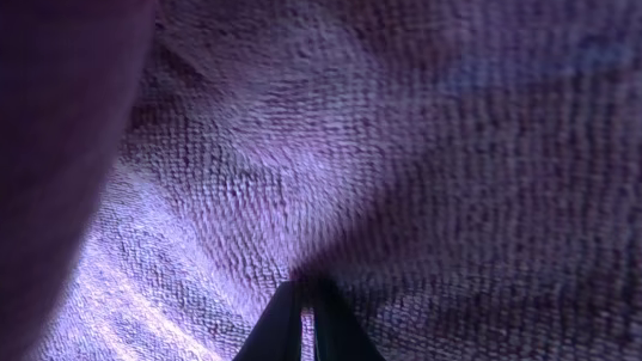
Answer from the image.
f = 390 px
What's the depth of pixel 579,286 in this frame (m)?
Somewhere near 0.065 metres.
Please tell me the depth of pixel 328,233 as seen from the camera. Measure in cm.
Roughly 8.3 centimetres from the viewpoint.
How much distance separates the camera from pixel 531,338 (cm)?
7.4 centimetres from the camera.
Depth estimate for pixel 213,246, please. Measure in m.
About 0.096 metres.
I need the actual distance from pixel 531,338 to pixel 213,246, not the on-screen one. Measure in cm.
7.0 centimetres
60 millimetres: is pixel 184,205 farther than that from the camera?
Yes
